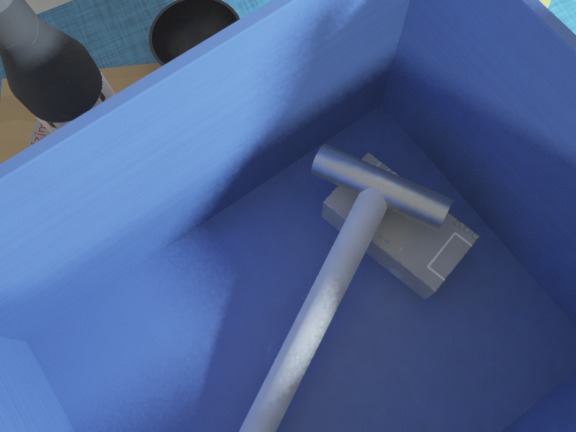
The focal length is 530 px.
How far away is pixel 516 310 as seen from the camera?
1.480 feet

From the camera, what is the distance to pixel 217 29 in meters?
0.540

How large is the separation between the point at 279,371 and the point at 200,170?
6.32 inches

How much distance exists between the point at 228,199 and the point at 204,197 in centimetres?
3.9

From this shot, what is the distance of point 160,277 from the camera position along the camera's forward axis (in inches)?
18.47

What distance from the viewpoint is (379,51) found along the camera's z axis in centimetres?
41.5

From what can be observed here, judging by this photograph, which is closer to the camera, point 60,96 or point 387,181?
point 60,96

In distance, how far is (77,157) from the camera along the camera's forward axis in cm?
28.9

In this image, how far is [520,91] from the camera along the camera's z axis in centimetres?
33.3

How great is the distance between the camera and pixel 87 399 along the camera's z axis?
17.30 inches

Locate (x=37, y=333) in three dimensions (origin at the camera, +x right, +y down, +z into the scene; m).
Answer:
(-0.215, 0.101, 0.456)

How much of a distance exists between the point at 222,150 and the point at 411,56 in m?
0.167

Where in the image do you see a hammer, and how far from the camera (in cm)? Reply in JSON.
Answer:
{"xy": [338, 269], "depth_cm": 40.3}

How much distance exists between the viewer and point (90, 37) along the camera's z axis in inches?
21.75

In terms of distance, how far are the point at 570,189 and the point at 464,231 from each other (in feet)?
0.323

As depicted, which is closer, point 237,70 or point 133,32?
point 237,70

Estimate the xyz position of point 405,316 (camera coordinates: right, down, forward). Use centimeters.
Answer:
(10.0, 8.5, 45.2)

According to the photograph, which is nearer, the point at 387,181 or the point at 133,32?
the point at 387,181
